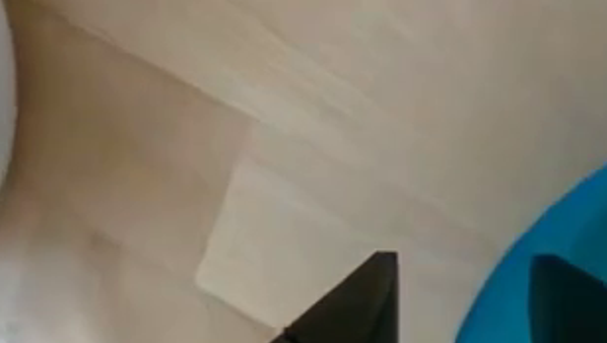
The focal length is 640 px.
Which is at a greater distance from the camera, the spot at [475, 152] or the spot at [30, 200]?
The spot at [30, 200] is further.
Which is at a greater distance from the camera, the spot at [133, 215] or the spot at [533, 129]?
The spot at [133, 215] is further.
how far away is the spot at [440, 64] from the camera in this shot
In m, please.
I'd say 0.133 m.
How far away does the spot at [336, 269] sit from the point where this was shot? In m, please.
0.152 m, roughly.
